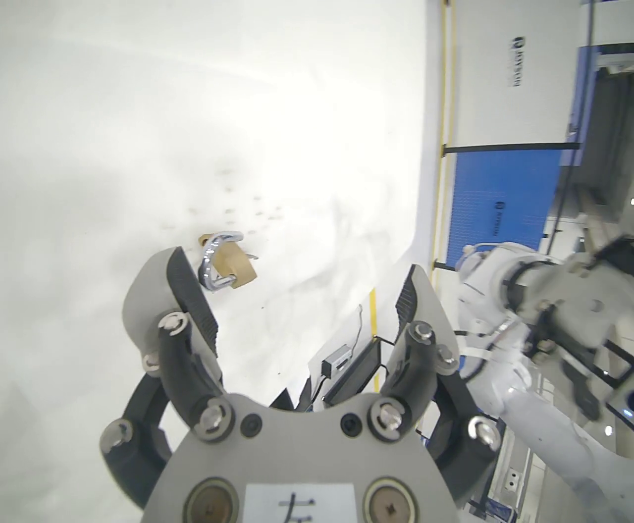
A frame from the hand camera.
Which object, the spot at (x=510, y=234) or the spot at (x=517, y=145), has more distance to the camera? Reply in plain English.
The spot at (x=510, y=234) is further away.
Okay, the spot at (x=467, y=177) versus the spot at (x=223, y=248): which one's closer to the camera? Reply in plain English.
The nearer one is the spot at (x=223, y=248).
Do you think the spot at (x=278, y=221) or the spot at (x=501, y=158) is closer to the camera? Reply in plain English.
The spot at (x=278, y=221).
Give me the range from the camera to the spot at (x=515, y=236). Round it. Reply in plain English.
Somewhere near 257 cm.
